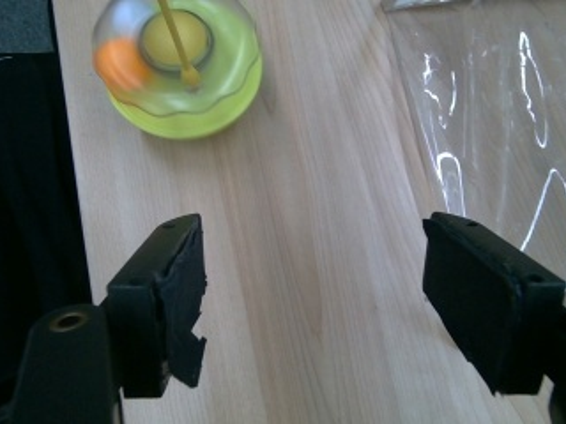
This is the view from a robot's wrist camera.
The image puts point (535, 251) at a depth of 25.6 centimetres.
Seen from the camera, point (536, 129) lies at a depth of 27.5 centimetres.
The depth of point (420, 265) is 24.4 centimetres.
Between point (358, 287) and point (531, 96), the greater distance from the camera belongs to point (531, 96).
